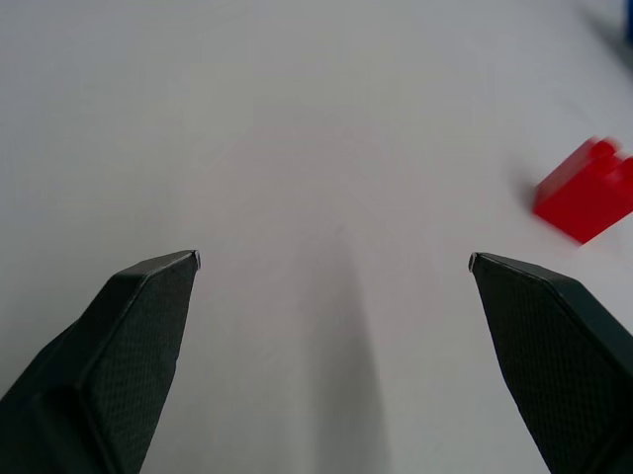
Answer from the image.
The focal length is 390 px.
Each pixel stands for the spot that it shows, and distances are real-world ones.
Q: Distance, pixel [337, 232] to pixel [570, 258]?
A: 128 mm.
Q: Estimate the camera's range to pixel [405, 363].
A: 137 mm.
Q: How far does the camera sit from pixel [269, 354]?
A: 126 mm.
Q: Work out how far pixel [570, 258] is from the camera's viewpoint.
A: 201 mm.
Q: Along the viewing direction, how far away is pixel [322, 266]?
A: 155 mm.
